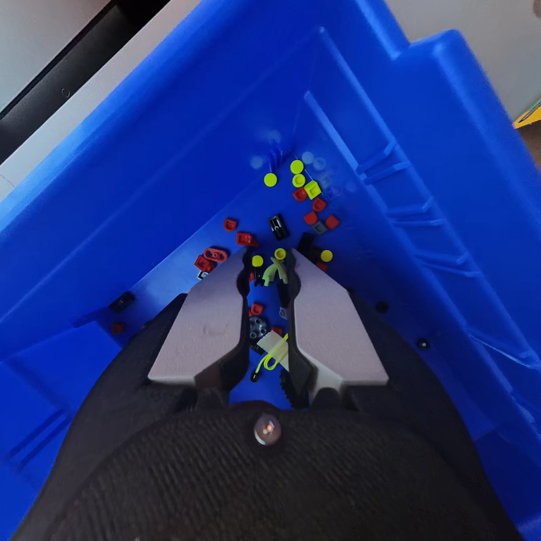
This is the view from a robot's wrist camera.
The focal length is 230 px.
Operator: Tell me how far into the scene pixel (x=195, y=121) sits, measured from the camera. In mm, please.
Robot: 68 millimeters.
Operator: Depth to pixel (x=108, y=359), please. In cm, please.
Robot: 15.7 centimeters.
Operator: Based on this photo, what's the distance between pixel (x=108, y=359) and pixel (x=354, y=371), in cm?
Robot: 16.7 centimeters.
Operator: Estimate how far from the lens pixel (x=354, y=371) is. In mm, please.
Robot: 65 millimeters.
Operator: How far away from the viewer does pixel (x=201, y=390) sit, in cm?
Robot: 6.2 centimeters.
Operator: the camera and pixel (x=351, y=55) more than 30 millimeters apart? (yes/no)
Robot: Yes.
